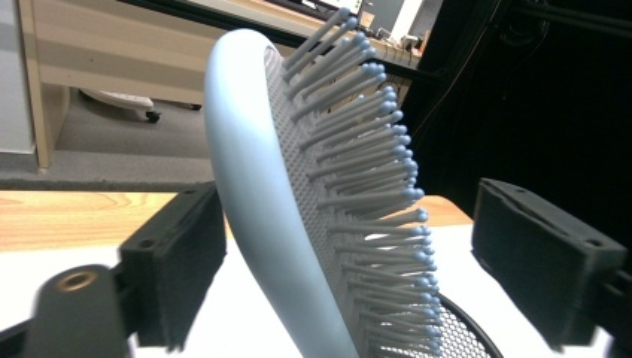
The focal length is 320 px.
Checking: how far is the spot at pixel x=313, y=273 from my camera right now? It's roughly 7 centimeters from the lens.
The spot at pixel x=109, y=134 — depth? It's roughly 145 centimeters from the lens.
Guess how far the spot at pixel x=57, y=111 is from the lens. It's roughly 128 centimeters from the lens.
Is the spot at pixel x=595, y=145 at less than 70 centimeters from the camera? nope
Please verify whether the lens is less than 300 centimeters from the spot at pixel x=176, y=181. yep
